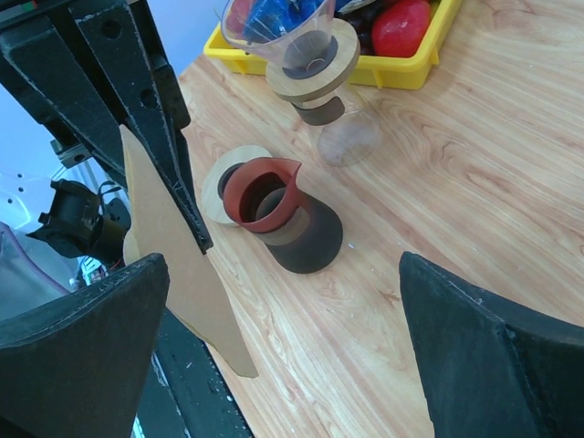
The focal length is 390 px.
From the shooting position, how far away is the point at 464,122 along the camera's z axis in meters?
0.451

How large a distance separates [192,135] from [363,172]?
32.0 centimetres

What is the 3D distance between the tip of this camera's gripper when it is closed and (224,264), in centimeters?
37.8

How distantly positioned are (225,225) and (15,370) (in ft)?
1.575

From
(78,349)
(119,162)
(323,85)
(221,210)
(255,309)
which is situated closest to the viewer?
(78,349)

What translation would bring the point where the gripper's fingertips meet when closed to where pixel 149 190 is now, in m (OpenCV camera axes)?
(-0.055, -0.030, 0.024)

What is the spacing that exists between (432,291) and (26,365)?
0.101m

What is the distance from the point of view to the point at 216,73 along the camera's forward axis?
27.59 inches

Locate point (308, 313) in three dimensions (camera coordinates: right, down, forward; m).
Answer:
(0.019, 0.105, 0.437)

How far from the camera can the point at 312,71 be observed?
0.382 meters

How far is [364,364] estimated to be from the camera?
0.390 m

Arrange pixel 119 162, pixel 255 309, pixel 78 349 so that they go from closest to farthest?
pixel 78 349 < pixel 119 162 < pixel 255 309

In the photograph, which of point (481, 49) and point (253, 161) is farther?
point (481, 49)

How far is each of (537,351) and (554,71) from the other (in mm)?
474

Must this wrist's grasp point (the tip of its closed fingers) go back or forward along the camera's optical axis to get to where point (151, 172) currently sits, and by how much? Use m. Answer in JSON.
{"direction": "forward", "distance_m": 0.028}

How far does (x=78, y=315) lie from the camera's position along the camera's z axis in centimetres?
8.6

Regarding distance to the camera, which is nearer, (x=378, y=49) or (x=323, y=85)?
(x=323, y=85)

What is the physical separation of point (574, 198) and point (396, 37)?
25.9 cm

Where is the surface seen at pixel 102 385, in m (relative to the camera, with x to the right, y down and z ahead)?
(-0.047, 0.041, 0.095)

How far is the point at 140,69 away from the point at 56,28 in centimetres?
3.4

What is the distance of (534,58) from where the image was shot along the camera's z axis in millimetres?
446

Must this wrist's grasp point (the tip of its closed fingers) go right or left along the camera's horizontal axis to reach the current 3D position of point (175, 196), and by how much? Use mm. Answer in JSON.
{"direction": "left", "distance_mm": 48}

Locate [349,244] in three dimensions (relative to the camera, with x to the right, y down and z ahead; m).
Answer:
(0.065, 0.029, 0.451)

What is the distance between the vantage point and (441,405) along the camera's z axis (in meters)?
0.110

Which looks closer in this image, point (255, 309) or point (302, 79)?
point (302, 79)

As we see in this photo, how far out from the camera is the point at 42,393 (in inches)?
2.82

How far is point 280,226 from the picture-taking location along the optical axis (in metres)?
0.373
